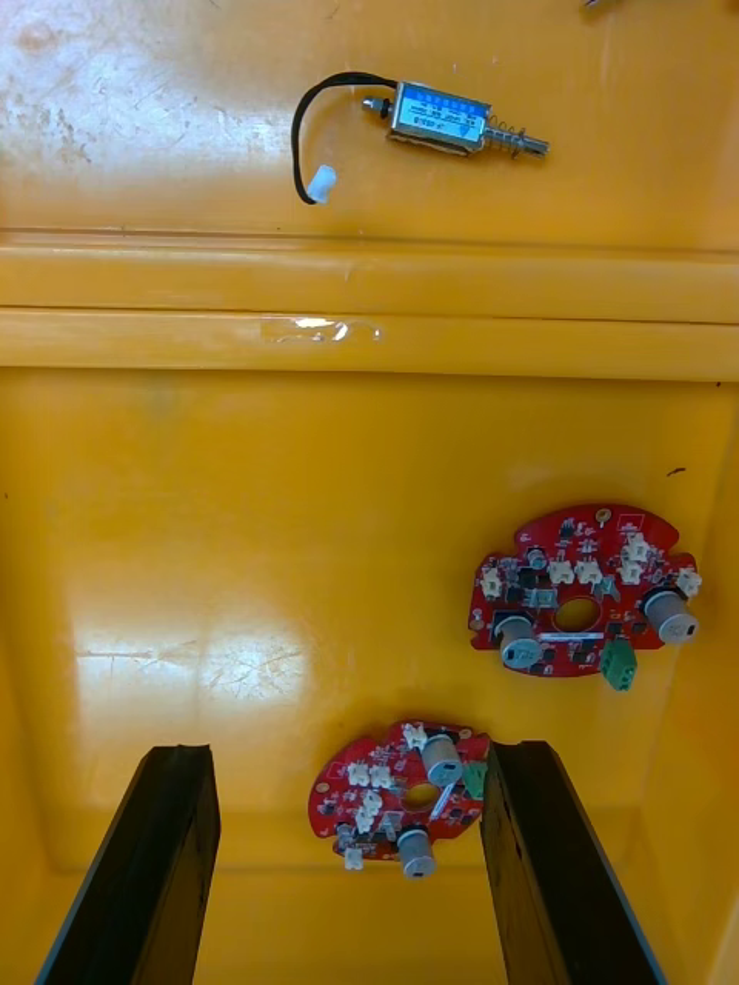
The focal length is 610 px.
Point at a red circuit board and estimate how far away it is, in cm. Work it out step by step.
Position in the image: (524, 579)
Edge pixels: (472, 631), (669, 556)
Apparent size = sqrt((669 - 472)^2 + (631 - 556)^2) = 211 px
Real size ≈ 8.5 cm
Depth = focal length * real size / apparent size = 610 * 8.5 / 211 = 24.6 cm
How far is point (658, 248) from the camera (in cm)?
21.2
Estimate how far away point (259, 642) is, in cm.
26.3
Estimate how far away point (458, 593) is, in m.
0.26
